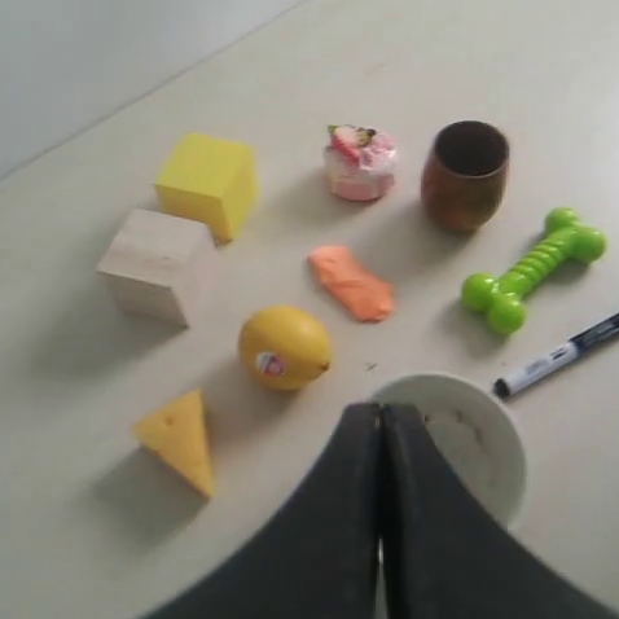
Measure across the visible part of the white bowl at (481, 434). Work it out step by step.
Real size ≈ 10.3 cm
Edges: (410, 375), (525, 487)
Apparent size = sqrt((525 - 410)^2 + (487 - 375)^2) = 161 px
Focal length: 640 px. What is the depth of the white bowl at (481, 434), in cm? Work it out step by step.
Distance = focal length * real size / apparent size = 640 * 10.3 / 161 = 40.9 cm
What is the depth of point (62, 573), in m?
0.420
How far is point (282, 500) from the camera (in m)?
0.445
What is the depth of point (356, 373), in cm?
49.7
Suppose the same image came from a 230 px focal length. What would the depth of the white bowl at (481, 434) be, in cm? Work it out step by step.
Distance = focal length * real size / apparent size = 230 * 10.3 / 161 = 14.7 cm
